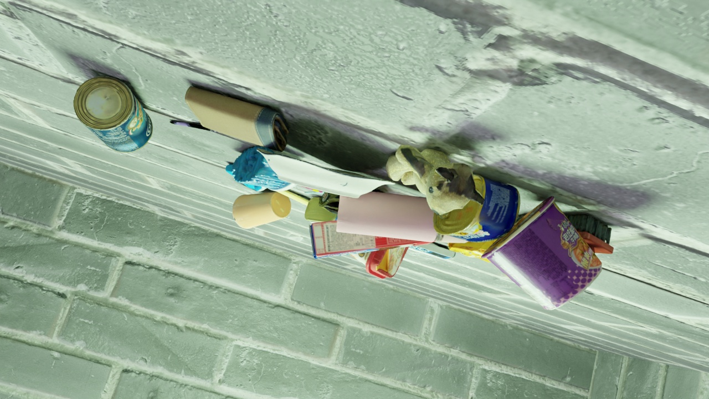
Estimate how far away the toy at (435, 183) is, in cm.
57.2
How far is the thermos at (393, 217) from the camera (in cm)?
75.7
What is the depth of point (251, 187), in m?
1.03
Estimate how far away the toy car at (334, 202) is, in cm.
84.7
